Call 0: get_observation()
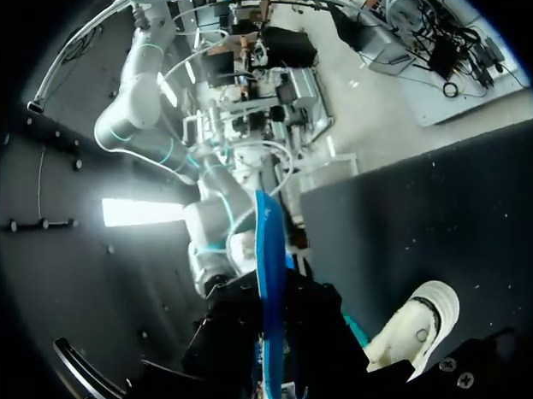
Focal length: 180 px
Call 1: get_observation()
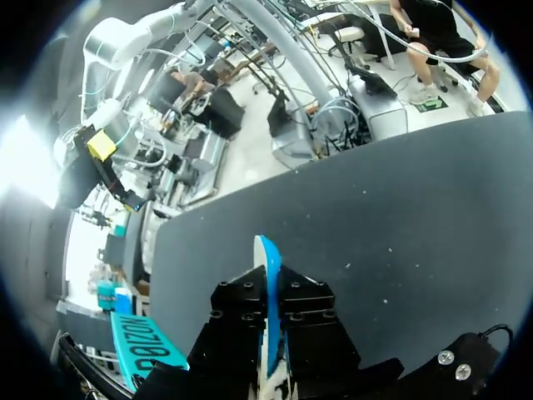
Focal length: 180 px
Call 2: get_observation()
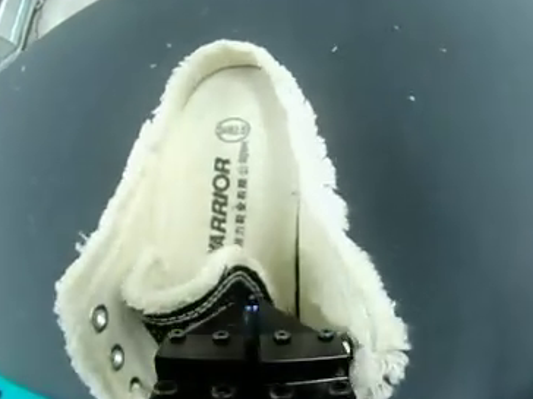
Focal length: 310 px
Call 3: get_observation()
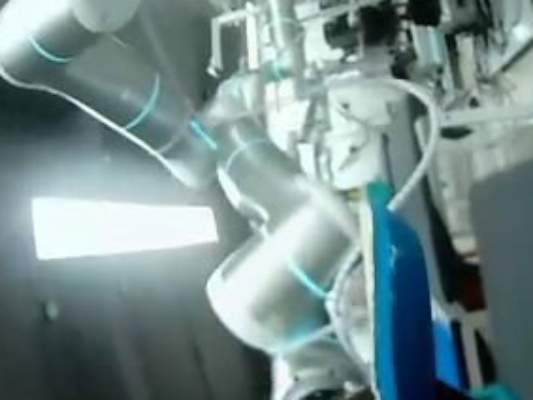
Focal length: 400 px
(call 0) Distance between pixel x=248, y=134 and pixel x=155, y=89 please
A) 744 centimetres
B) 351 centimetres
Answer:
B
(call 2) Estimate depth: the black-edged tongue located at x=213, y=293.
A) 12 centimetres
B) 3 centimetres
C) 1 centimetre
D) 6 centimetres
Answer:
A
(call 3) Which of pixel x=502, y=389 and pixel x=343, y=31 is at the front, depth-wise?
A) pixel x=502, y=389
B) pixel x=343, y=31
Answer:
A
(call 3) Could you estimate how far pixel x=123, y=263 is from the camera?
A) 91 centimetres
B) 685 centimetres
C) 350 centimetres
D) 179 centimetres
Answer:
C
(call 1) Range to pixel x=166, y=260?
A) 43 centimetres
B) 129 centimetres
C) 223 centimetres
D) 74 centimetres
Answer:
A
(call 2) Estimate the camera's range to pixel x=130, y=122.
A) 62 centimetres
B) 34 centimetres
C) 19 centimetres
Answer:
C
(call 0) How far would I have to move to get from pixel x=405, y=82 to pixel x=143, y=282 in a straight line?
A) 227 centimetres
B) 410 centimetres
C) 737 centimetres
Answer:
B
